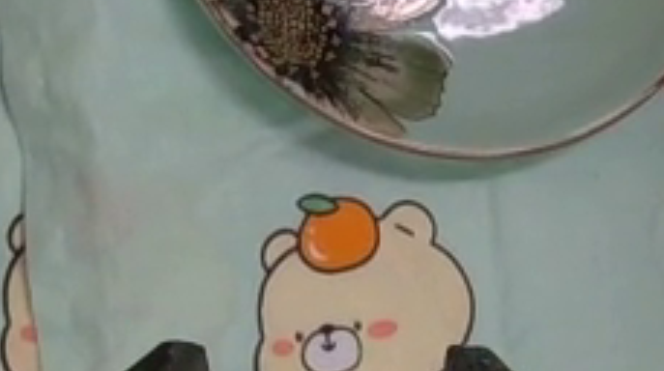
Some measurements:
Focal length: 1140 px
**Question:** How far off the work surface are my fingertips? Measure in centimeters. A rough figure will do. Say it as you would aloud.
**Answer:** Nineteen centimetres

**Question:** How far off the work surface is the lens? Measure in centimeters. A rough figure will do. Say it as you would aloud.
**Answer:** Thirty-four centimetres

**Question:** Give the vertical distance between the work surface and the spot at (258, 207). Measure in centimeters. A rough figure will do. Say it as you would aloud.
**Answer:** Zero centimetres

